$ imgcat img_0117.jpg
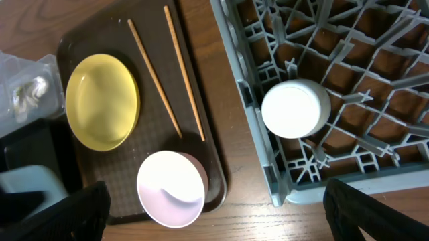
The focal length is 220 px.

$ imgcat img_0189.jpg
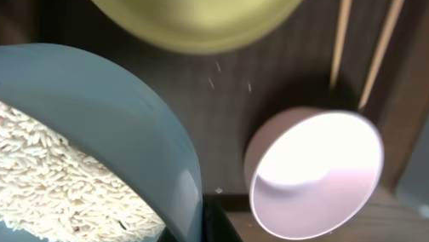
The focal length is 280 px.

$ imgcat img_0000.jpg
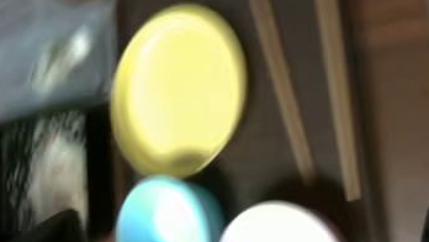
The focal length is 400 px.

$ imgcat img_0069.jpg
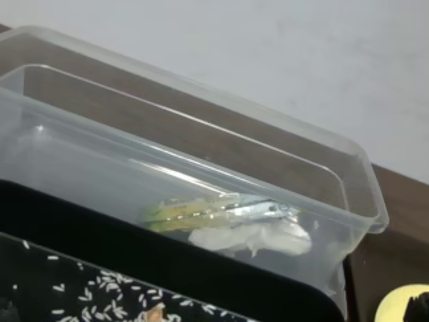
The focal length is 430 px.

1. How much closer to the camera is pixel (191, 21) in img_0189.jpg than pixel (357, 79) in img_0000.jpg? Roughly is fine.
6 inches
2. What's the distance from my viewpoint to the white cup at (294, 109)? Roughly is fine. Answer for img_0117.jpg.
roughly 8 inches
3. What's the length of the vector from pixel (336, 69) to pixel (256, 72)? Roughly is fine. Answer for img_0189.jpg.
roughly 3 inches
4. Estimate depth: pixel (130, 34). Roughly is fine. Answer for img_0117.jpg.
roughly 16 inches
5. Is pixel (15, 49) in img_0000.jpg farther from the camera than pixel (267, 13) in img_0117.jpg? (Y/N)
Y
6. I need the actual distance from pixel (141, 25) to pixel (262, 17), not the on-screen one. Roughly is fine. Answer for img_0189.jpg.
roughly 4 inches
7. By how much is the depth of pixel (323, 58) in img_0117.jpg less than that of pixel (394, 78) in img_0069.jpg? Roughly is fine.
11 inches
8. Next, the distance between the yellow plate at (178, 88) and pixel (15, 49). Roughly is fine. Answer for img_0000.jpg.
roughly 14 inches
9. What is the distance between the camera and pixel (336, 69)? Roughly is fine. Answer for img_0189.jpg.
roughly 10 inches
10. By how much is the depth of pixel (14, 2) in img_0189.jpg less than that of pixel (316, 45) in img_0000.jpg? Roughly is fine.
8 inches
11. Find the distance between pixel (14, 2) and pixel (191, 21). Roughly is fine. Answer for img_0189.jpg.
roughly 5 inches
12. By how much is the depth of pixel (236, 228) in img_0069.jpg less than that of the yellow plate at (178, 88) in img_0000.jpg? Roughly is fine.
6 inches
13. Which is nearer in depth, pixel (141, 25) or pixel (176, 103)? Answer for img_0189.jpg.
pixel (141, 25)
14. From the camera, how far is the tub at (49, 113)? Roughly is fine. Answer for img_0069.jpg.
roughly 11 inches
